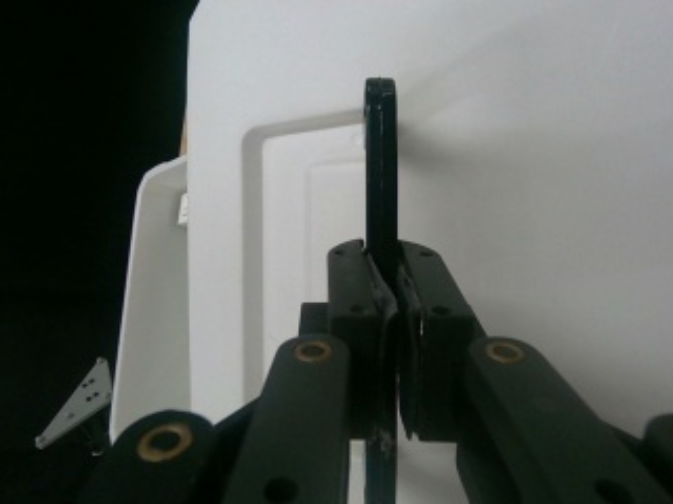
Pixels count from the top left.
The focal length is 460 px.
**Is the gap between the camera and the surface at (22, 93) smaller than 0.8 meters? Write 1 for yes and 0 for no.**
0

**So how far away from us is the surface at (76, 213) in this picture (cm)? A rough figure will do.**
Close to 116 centimeters.

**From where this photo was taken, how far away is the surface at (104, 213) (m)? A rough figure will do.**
Its depth is about 1.19 meters.

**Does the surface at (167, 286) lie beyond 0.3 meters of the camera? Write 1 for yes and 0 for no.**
1

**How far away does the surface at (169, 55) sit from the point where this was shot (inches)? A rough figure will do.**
It's 50 inches away.

